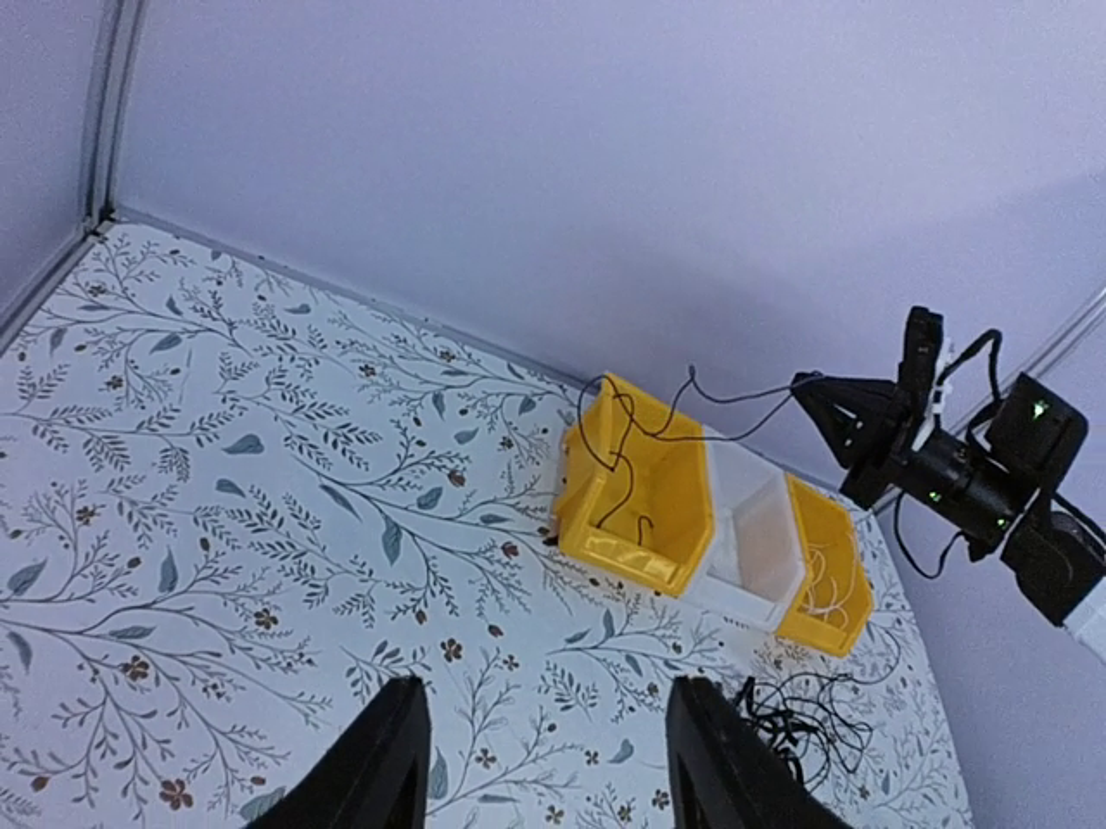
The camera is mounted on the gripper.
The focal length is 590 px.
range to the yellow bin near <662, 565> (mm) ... 475
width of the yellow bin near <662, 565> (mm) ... 141
